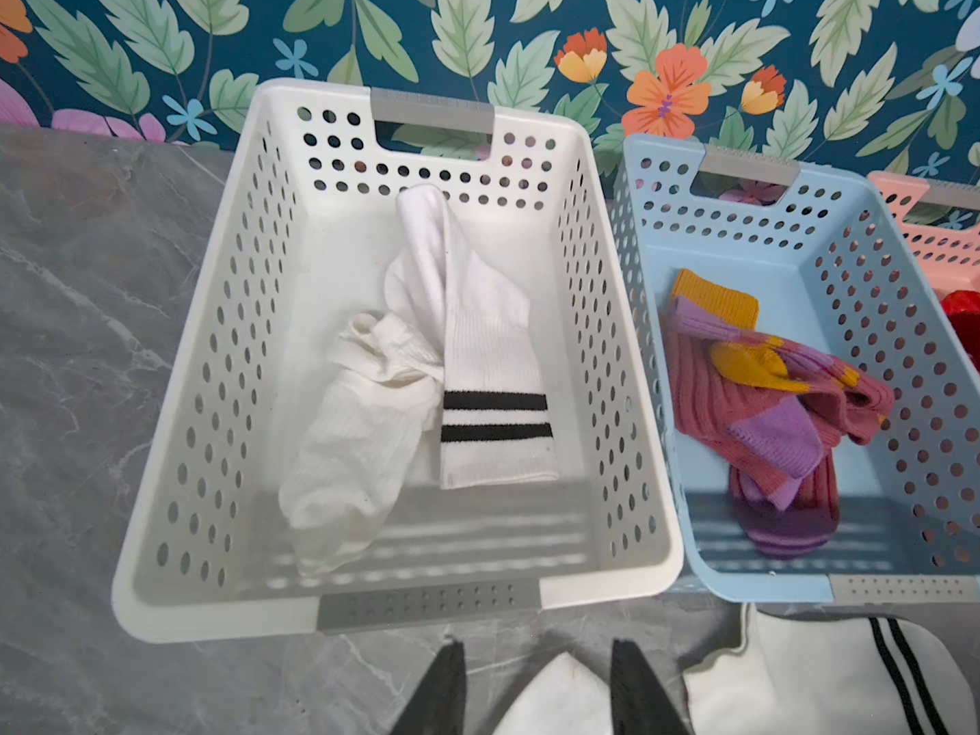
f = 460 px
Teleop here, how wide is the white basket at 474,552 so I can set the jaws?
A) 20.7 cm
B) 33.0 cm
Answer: A
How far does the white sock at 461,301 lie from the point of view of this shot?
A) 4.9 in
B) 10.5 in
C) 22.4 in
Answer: B
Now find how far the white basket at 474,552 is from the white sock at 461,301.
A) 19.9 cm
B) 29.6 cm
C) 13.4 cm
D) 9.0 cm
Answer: C
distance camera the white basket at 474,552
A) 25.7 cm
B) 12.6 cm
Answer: A
